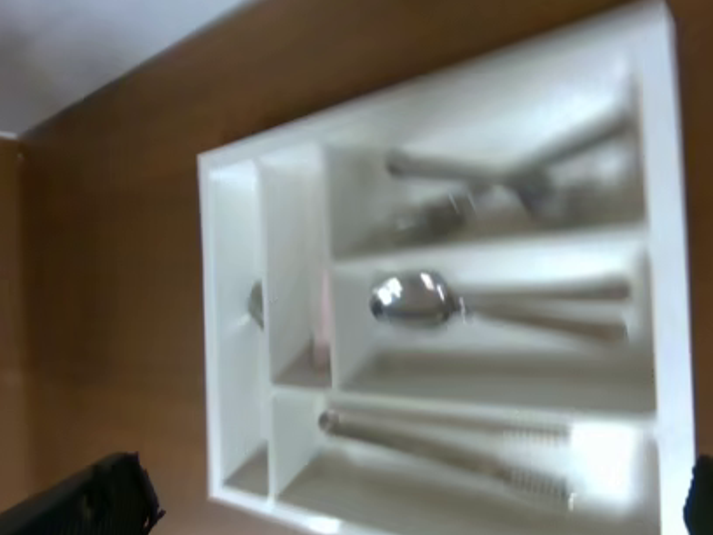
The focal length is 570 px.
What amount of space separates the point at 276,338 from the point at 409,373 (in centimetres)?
13.8

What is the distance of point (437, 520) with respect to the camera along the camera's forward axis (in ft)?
1.316

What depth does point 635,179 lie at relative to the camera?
329mm

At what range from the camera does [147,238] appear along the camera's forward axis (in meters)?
0.739

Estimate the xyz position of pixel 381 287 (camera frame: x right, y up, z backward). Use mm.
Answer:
(21, -16, -437)

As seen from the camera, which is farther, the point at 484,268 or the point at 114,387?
the point at 114,387

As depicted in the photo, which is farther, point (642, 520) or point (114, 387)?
point (114, 387)

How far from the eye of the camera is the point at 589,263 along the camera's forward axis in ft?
1.150

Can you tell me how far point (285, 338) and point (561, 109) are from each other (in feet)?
0.986

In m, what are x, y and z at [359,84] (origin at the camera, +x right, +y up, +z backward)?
(0.004, 0.158, -0.495)

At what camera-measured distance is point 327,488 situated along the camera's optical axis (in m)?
0.484

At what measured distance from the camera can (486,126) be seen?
0.396 meters

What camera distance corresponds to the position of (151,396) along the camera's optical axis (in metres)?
0.735

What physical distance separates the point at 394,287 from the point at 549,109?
169mm

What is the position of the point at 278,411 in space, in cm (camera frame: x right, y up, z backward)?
(-6.7, -12.7, -50.6)

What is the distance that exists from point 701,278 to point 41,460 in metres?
1.026

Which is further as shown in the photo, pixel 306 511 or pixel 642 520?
pixel 306 511

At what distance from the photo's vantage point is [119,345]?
789 mm

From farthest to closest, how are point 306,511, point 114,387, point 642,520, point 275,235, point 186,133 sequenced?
point 114,387
point 186,133
point 275,235
point 306,511
point 642,520

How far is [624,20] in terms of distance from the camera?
292 millimetres

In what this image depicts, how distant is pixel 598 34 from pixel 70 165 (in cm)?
81.8

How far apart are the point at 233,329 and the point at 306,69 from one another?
0.849 ft

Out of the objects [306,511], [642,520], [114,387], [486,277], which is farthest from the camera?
[114,387]
